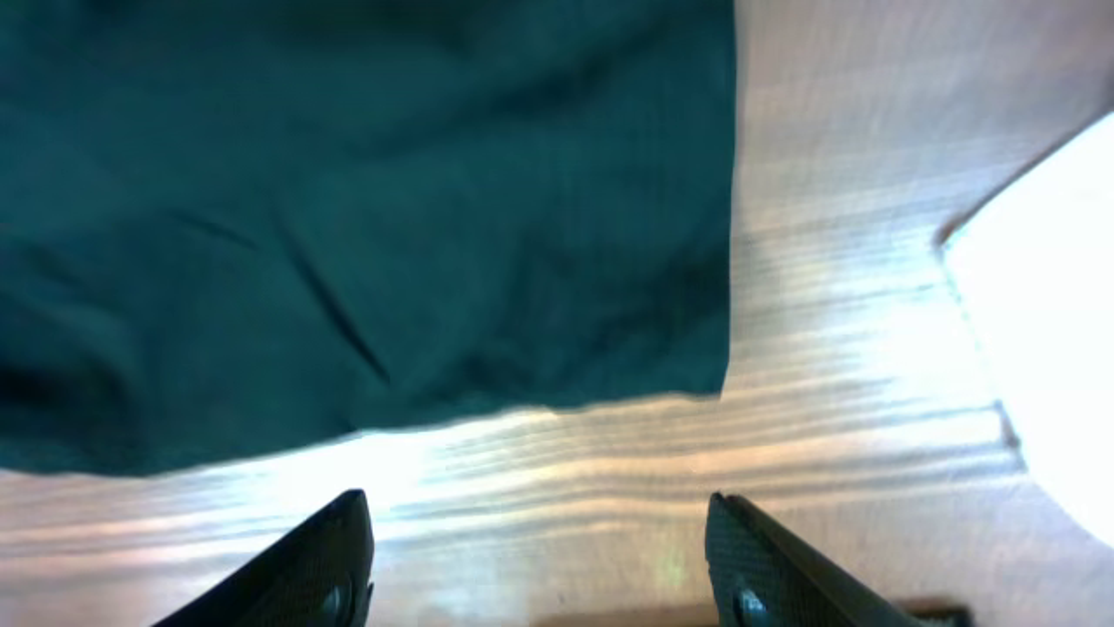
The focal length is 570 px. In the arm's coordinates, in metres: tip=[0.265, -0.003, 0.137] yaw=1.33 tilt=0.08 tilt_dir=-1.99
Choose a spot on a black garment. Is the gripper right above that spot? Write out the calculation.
Black garment: pixel (366, 206)
Where the gripper would land: (581, 250)
Error right in the image ~ -0.090 m
Error up in the image ~ 0.016 m
Image right, in the arm's axes = (cos(yaw), sin(yaw)) = (cos(1.33), sin(1.33)) = (0.238, 0.971)
Image up, in the arm's axes = (-sin(yaw), cos(yaw)) = (-0.971, 0.238)
Move = error right * image right + error up * image up = -0.090 * (0.238, 0.971) + 0.016 * (-0.971, 0.238) = (-0.037, -0.084) m
Goal = tip + move = (0.265, -0.003) + (-0.037, -0.084) = (0.228, -0.087) m
Distance to move = sqrt((-0.037)**2 + (-0.084)**2) = 0.092 m
Lined up (within 0.02 m)? 0.092 >= 0.02, so no
